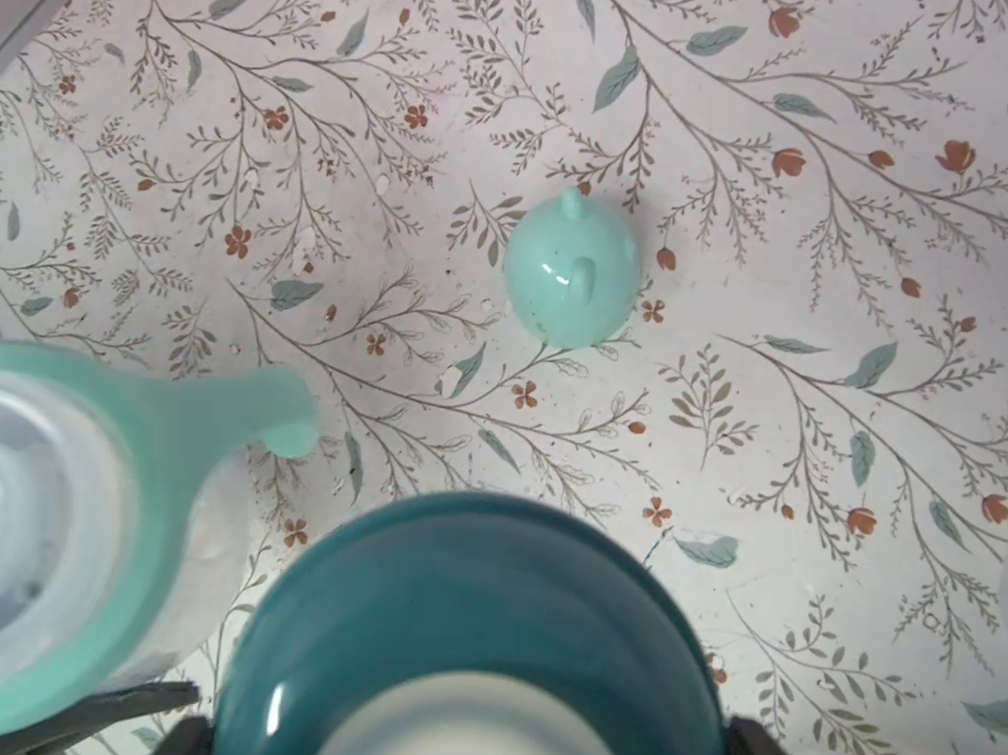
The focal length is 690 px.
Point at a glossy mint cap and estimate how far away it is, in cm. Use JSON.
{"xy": [575, 254], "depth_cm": 30.6}
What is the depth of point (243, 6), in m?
0.44
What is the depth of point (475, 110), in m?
0.39
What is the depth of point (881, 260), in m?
0.33
